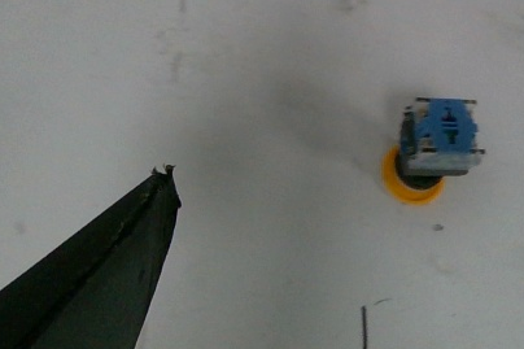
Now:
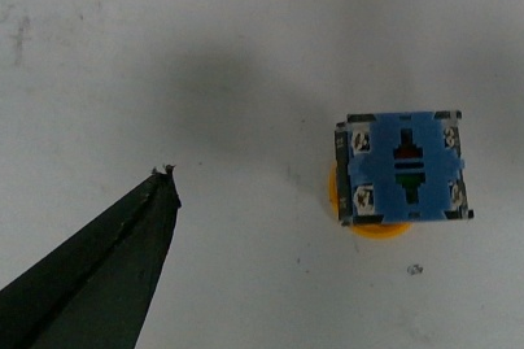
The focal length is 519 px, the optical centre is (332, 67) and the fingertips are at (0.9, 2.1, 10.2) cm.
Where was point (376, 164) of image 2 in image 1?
[432, 123]
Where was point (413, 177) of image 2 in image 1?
[452, 131]
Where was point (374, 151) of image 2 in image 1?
[431, 117]
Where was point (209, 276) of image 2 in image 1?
[302, 225]
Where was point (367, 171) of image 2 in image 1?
[428, 127]
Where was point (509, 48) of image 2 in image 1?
[495, 93]
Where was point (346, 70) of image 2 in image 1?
[391, 99]
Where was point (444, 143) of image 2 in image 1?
[468, 116]
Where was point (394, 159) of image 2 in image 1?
[442, 121]
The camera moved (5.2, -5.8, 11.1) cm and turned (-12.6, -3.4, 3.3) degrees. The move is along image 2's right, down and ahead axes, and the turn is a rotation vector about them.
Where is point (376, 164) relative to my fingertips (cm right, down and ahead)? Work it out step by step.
Match in image 1: (432, 123)
Lens distortion: small
With the camera's turn undone = (432, 123) rotated by (12.6, 3.4, -3.3) degrees = (464, 2)
Disparity in y = 2 - 164 = -162 px
Pixels from centre = 2 - 67 = -65 px
Depth = (focal length * move down - pixels from centre * move ahead) / disparity = (519 * (-5.8) - (-65) * 11.1) / (-162) = (-3010.2 - (-721.5)) / (-162) = -2288.7 / (-162) = 14.1 cm
Right of the camera = (x - centre x) * depth / focal length = (376 - 332) * 14.1 / 519 = 1.2 cm
Down from the camera = (y - centre y) * depth / focal length = (164 - 67) * 14.1 / 519 = 2.6 cm
Offset = (right, down, depth) - fingertips = (1.2, 2.6, 14.1) - (0.9, 2.1, 10.2) = (0.3, 0.5, 3.9) cm
If I closed now, would that point be between the fingertips? no
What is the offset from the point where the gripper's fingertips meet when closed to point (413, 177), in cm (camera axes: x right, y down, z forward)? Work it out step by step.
Match in image 1: (452, 131)
Lens distortion: small
With the camera's turn undone = (452, 131) rotated by (12.6, 3.4, -3.3) degrees = (485, 8)
Disparity in y = 8 - 177 = -169 px
Pixels from centre = 8 - 67 = -59 px
Depth = (focal length * move down - pixels from centre * move ahead) / disparity = (519 * (-5.8) - (-59) * 11.1) / (-169) = (-3010.2 - (-654.9)) / (-169) = -2355.3 / (-169) = 13.9 cm
Right of the camera = (x - centre x) * depth / focal length = (413 - 332) * 13.9 / 519 = 2.2 cm
Down from the camera = (y - centre y) * depth / focal length = (177 - 67) * 13.9 / 519 = 2.9 cm
Offset = (right, down, depth) - fingertips = (2.2, 2.9, 13.9) - (0.9, 2.1, 10.2) = (1.3, 0.8, 3.7) cm
If I closed now, would that point be between the fingertips? no
